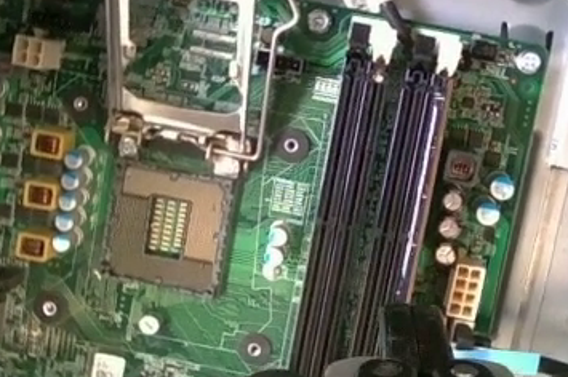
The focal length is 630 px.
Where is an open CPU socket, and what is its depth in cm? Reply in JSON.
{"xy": [183, 219], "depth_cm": 22.2}
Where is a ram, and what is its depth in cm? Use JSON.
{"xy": [415, 170], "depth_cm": 21.3}
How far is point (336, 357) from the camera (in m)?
0.22
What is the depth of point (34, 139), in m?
0.21
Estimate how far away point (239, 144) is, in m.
0.21
